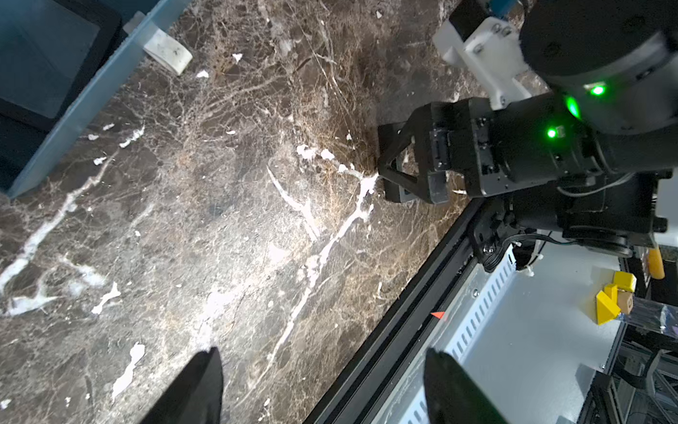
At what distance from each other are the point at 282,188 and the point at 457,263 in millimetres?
244

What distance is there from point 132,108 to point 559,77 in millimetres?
222

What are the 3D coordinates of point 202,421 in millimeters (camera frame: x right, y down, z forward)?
(-29, 41, 71)

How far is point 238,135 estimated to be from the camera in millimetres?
228

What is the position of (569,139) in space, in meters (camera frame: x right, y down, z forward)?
(0.132, -0.040, 0.188)

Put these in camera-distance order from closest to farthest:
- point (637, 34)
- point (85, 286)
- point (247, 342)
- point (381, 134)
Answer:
point (637, 34), point (85, 286), point (247, 342), point (381, 134)

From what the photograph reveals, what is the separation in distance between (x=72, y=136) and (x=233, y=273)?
124 mm

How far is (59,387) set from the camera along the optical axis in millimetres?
185

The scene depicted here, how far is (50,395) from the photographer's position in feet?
0.60

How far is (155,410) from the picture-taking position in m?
0.06

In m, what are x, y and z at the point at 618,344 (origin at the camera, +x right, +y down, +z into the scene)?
(0.620, 0.272, 0.765)

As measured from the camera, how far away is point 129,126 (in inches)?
7.46

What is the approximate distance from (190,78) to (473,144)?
0.19 meters

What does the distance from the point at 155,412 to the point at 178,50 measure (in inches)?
7.71

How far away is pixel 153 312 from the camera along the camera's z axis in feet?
0.68

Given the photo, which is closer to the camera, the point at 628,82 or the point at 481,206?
the point at 628,82

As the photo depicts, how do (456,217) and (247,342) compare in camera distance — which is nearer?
(247,342)

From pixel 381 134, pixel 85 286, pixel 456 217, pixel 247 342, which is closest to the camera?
pixel 85 286

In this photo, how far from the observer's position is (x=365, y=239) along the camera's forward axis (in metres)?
0.31

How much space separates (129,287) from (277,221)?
10.2cm

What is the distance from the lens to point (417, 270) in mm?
354

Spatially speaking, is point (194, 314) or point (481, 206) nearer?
point (194, 314)

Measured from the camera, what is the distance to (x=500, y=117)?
0.22m
